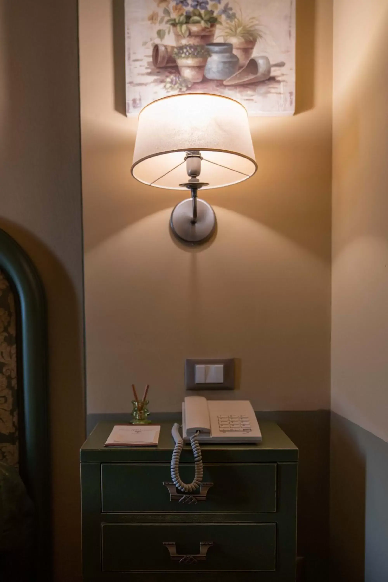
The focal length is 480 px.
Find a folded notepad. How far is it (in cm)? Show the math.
Pixel: (134, 436)
Edges: (107, 437), (159, 433)
Span in the image = √((159 − 107)² + (437 − 433)²) = 52 px
Real span ≈ 11.7 cm
Depth = focal length × real span / span in the image = 480 × 11.7 / 52 = 108.0 cm
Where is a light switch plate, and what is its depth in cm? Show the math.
Pixel: (209, 374)
Edges: (184, 374), (234, 373)
Span in the image = √((234 − 184)² + (374 − 373)²) = 50 px
Real span ≈ 12.6 cm
Depth = focal length × real span / span in the image = 480 × 12.6 / 50 = 121.0 cm
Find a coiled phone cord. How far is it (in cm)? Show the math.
Pixel: (177, 457)
Edges: (177, 422), (190, 492)
Span in the image = √((190 − 177)² + (492 − 422)²) = 71 px
Real span ≈ 14.4 cm
Depth = focal length × real span / span in the image = 480 × 14.4 / 71 = 97.4 cm
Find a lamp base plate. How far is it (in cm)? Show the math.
Pixel: (187, 224)
Edges: (171, 214), (214, 229)
Span in the image = √((214 − 171)² + (229 − 214)²) = 46 px
Real span ≈ 11.7 cm
Depth = focal length × real span / span in the image = 480 × 11.7 / 46 = 122.1 cm
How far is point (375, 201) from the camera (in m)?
1.007
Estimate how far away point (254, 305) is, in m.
1.224
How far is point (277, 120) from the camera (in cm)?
121.5
